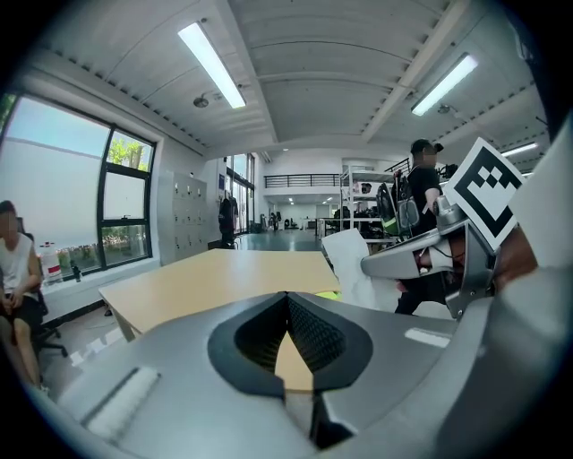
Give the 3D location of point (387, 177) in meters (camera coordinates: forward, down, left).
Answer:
(2.082, -0.939, -1.851)

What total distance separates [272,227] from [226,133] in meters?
3.754

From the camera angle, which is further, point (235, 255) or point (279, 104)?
point (279, 104)

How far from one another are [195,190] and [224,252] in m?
1.792

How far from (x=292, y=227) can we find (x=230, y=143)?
3696 mm

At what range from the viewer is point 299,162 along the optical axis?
4771mm

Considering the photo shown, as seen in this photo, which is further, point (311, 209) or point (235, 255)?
point (311, 209)

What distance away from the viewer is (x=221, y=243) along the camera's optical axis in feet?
10.593

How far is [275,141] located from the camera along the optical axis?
2422 mm

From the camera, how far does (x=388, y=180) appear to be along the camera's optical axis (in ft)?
7.451

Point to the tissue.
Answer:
(351, 268)

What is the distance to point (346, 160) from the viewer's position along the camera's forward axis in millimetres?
5106

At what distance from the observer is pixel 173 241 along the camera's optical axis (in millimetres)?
1705

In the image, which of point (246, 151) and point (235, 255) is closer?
point (235, 255)

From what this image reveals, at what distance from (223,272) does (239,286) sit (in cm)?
17.7

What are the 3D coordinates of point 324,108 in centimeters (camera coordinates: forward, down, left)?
(168.5, -189.7, -59.2)

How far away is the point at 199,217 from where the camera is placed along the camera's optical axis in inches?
88.86

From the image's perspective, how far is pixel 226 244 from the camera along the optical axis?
3.196 metres
